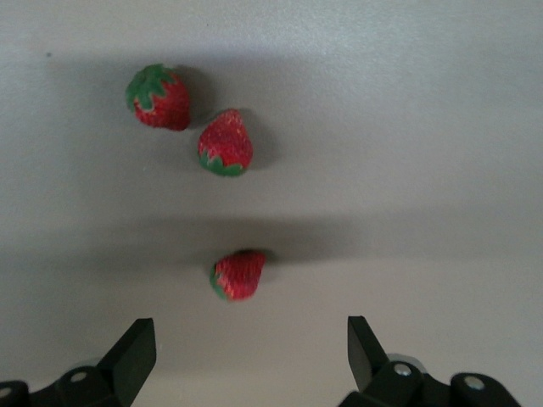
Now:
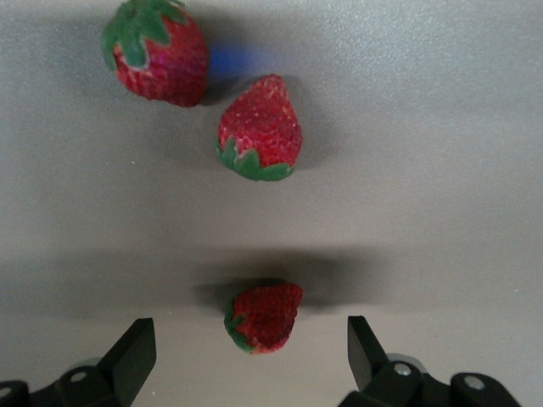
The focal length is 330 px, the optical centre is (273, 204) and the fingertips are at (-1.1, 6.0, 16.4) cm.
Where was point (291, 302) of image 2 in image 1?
[256, 262]
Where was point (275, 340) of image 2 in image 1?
[245, 291]
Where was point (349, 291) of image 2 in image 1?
[314, 248]
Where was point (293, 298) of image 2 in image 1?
[258, 260]
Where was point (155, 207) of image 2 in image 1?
[158, 197]
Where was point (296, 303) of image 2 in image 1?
[260, 266]
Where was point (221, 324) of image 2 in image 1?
[206, 279]
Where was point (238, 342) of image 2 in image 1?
[218, 292]
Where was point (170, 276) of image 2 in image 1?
[167, 245]
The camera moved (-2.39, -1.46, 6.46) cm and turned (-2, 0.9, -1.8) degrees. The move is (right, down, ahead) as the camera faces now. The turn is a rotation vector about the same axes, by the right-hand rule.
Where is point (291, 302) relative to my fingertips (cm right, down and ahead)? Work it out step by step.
Same point in image 1: (256, 262)
Lens distortion: small
Without the rotation = (256, 262) rotated by (2, -0.9, 1.8) degrees = (249, 250)
Parallax in y = 250 - 302 = -52 px
Pixels from centre = 250 - 204 = 46 px
Depth = (focal length * move down - pixels from centre * move ahead) / parallax = (330 * (-1.46) - 46 * 6.46) / (-52) = (-481.8 - 297.16) / (-52) = -778.96 / (-52) = 15.0 cm
Right of the camera = (x - centre x) * depth / focal length = (291 - 273) * 15.0 / 330 = 0.8 cm
Down from the camera = (y - centre y) * depth / focal length = (302 - 204) * 15.0 / 330 = 4.5 cm
Offset = (right, down, depth) - fingertips = (0.8, 4.5, 15.0) - (-1.1, 6.0, 16.4) = (1.9, -1.5, -1.4) cm
If I closed now, would that point be between the fingertips? maybe
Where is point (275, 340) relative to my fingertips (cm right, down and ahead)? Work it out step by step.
Same point in image 1: (245, 291)
Lens distortion: small
Without the rotation = (245, 291) rotated by (2, -0.9, 1.8) degrees = (238, 278)
Parallax in y = 278 - 340 = -62 px
Pixels from centre = 278 - 204 = 74 px
Depth = (focal length * move down - pixels from centre * move ahead) / parallax = (330 * (-1.46) - 74 * 6.46) / (-62) = (-481.8 - 478.04) / (-62) = -959.84 / (-62) = 15.5 cm
Right of the camera = (x - centre x) * depth / focal length = (275 - 273) * 15.5 / 330 = 0.1 cm
Down from the camera = (y - centre y) * depth / focal length = (340 - 204) * 15.5 / 330 = 6.4 cm
Offset = (right, down, depth) - fingertips = (0.1, 6.4, 15.5) - (-1.1, 6.0, 16.4) = (1.2, 0.4, -0.9) cm
If I closed now, would that point be between the fingertips? yes
